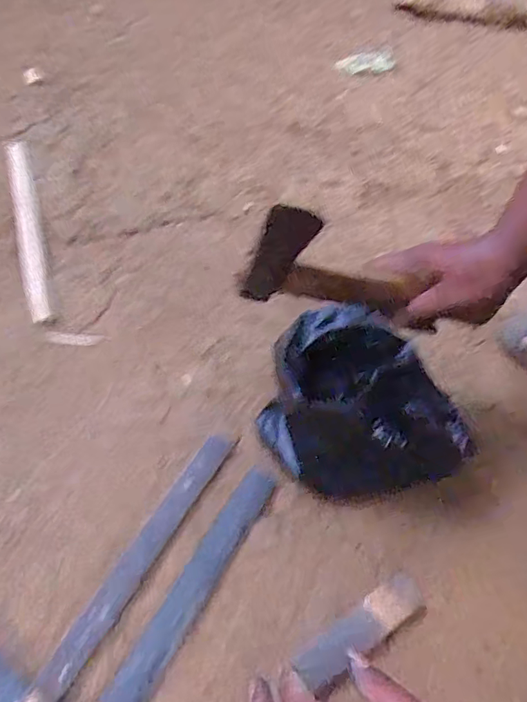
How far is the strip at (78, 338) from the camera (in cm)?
61.4
